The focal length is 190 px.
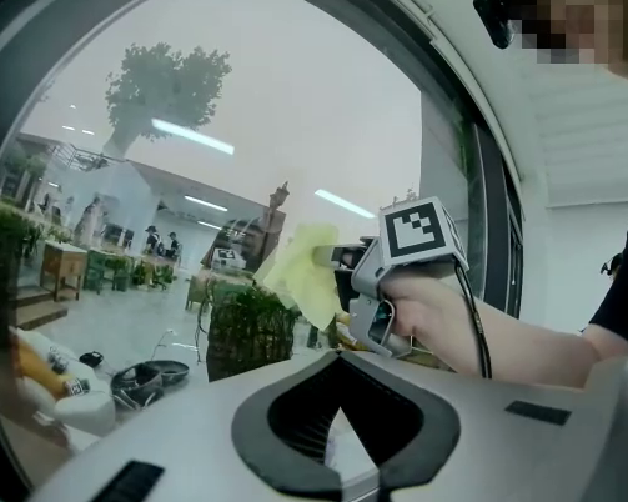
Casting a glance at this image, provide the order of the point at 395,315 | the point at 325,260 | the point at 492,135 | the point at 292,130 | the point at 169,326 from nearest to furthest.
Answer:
the point at 395,315 < the point at 325,260 < the point at 169,326 < the point at 292,130 < the point at 492,135

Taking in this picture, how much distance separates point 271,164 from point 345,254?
1.431 ft

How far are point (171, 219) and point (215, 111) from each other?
13.01 inches

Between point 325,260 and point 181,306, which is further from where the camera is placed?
point 181,306

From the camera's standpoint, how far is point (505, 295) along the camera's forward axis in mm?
632

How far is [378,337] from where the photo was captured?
17.1 centimetres

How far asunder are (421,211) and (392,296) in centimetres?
8.5

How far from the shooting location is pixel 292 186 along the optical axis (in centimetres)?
55.5

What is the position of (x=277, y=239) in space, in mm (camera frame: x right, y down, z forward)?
(-103, -34, 535)

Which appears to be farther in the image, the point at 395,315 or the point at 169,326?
the point at 169,326

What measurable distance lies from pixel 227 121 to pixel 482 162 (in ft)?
4.539

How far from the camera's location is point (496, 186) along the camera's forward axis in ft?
2.571

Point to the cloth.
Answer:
(302, 274)

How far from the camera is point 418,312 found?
0.158 metres

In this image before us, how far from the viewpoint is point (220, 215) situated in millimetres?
473

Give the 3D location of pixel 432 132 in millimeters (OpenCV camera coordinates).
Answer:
(657, -689, 859)

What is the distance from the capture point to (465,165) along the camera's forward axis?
0.966 m

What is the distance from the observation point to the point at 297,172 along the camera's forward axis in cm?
56.1
